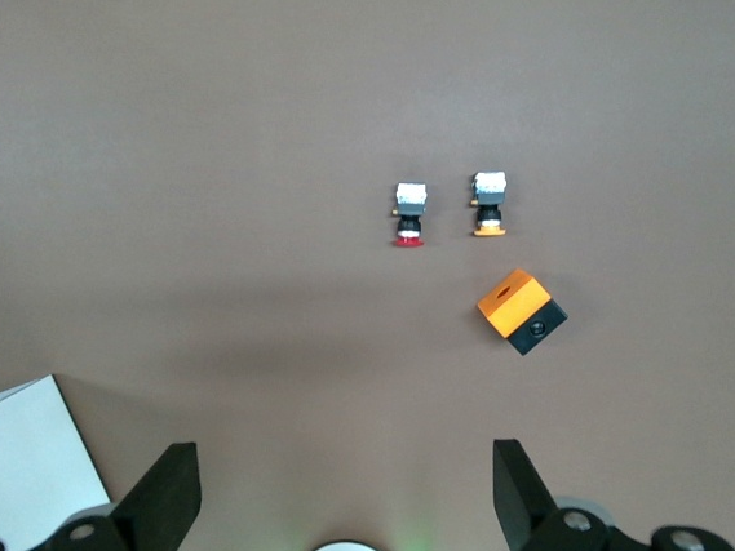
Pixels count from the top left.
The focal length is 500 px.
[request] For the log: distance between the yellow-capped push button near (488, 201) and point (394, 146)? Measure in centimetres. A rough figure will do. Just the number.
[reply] 14
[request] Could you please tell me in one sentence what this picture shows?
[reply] It shows a few small items on a plain greyish-brown surface, including two little capped components and an orange and black block, seen from above a gripper.
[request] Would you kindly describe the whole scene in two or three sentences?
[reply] Seen from above, a plain greyish-brown surface holds two small button-like parts, one with a red cap and one with a yellow cap, and an orange and black block below them. Part of a white, box-like object shows at the left edge. Two black gripper fingers and part of a round white object appear along the bottom.
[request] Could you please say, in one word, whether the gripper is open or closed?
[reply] Open
